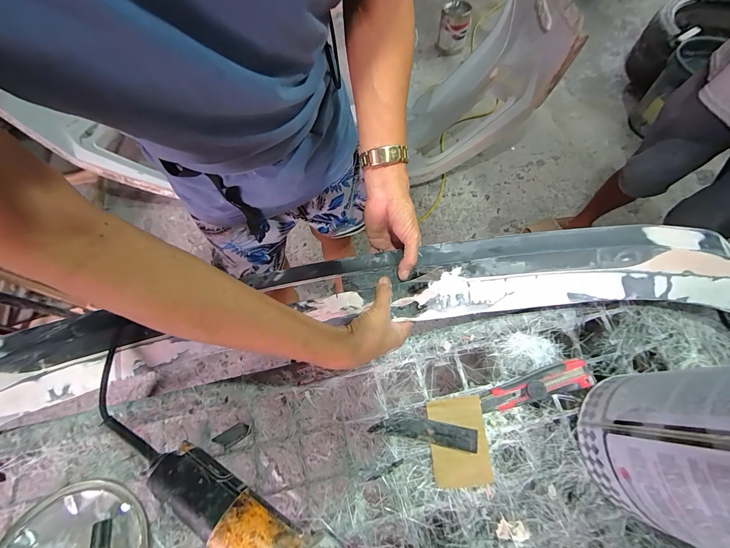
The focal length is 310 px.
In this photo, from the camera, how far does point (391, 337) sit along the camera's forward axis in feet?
1.188

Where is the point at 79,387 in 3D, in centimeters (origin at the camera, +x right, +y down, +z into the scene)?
(-33.5, 13.3, 36.4)

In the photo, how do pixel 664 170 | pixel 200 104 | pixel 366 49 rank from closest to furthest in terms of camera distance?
pixel 200 104
pixel 366 49
pixel 664 170

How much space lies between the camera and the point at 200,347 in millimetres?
379

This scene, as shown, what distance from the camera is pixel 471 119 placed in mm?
1712

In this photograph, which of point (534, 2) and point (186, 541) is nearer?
point (186, 541)

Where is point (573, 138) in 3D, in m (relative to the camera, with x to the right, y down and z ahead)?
(1.071, -0.697, 1.595)

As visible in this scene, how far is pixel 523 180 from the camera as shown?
1.462 m

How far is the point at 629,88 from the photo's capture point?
1644mm

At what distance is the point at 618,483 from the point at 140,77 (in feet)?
1.844

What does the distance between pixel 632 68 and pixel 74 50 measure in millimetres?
2397

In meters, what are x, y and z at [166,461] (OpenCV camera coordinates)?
(-0.206, 0.194, 0.321)

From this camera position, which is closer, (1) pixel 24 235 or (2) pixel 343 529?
(1) pixel 24 235

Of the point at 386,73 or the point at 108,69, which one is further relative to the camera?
the point at 386,73

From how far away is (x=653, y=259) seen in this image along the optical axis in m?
0.407

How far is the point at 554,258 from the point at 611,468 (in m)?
0.244

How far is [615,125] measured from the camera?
159.3cm

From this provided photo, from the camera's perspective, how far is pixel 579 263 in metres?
0.407

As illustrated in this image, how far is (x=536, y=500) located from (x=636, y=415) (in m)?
0.150

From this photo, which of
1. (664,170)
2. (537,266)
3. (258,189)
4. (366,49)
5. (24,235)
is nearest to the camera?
(24,235)

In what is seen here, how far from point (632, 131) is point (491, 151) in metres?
0.701

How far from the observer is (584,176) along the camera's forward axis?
142.9 cm

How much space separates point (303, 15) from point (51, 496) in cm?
54.9
